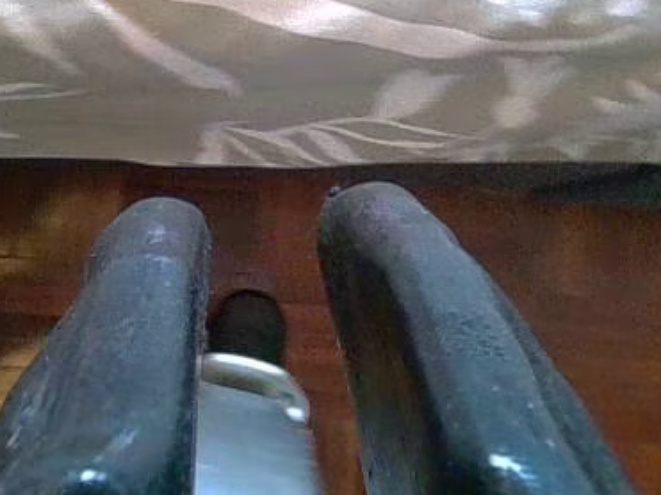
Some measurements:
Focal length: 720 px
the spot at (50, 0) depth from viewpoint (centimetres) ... 27.7
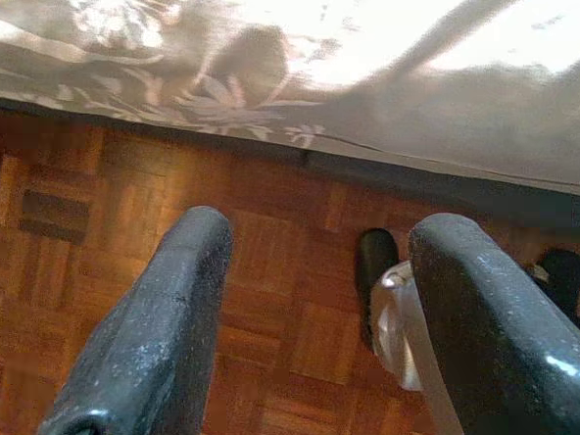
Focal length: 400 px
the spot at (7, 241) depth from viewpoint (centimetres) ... 73.7
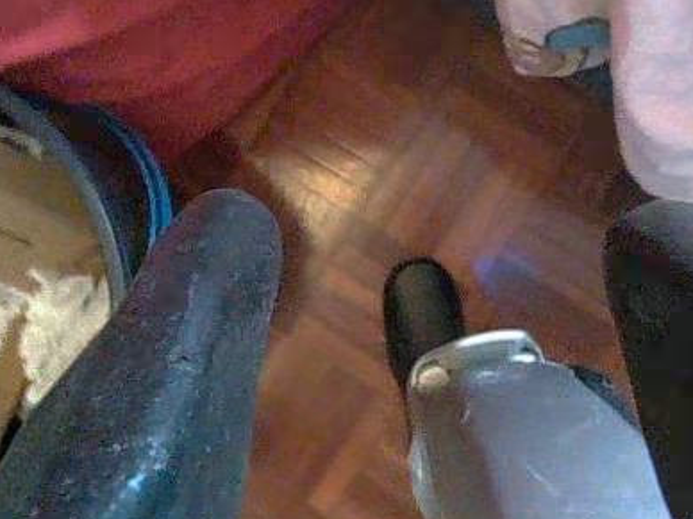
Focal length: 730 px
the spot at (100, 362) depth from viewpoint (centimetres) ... 6.7
